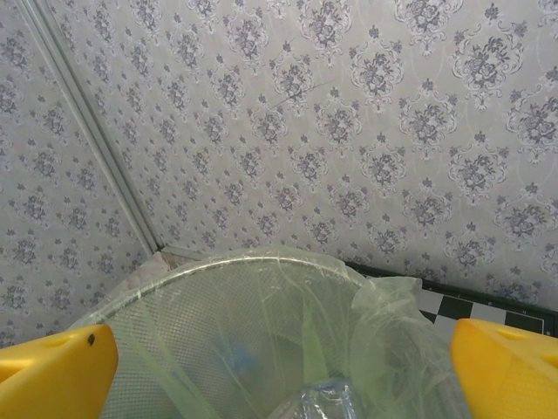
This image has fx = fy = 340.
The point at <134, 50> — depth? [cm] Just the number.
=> 58.0
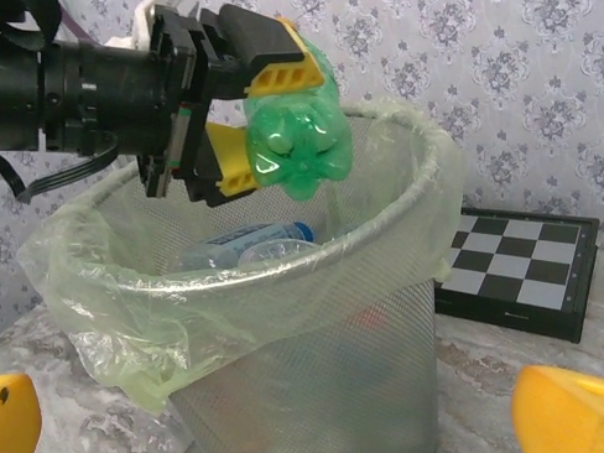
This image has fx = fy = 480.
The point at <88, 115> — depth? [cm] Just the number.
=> 21.9
